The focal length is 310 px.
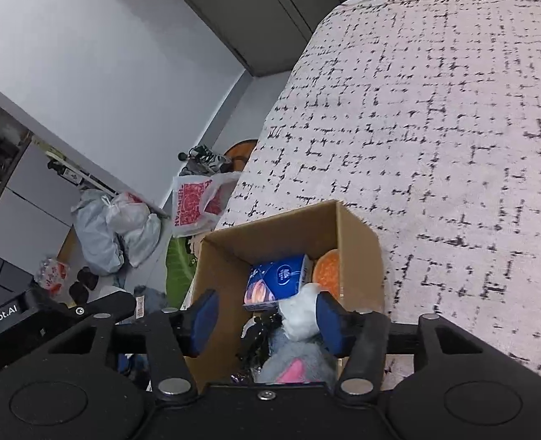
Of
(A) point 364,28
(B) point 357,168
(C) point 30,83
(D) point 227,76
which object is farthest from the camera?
(D) point 227,76

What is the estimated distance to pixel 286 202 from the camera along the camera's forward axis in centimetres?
38.5

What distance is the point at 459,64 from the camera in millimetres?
313

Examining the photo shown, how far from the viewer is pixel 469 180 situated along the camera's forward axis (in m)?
0.249

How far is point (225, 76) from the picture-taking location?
1.458 metres

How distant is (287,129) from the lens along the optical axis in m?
0.436

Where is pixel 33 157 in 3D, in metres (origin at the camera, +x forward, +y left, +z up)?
(1.679, 1.655, 0.440)

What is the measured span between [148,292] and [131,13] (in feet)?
3.935

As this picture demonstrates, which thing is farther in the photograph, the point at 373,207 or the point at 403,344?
the point at 373,207

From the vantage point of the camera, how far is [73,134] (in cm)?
97.3

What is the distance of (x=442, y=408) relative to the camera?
4.4cm

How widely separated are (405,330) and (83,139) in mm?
1239

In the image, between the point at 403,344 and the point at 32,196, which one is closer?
the point at 403,344

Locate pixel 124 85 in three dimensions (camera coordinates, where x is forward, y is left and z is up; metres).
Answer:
(1.085, 0.594, 0.549)

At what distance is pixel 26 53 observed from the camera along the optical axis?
74.8cm

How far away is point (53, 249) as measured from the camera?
1883 millimetres

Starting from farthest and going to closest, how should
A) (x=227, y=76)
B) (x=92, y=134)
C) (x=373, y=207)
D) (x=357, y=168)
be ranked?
1. (x=227, y=76)
2. (x=92, y=134)
3. (x=357, y=168)
4. (x=373, y=207)

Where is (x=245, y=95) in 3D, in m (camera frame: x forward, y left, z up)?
(1.527, 0.130, 0.644)

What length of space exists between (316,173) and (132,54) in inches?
44.78

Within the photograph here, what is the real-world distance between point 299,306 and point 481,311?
15.0cm

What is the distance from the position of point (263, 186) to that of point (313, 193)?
0.075 meters

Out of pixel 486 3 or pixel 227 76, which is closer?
pixel 486 3

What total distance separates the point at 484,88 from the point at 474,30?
5.59 inches
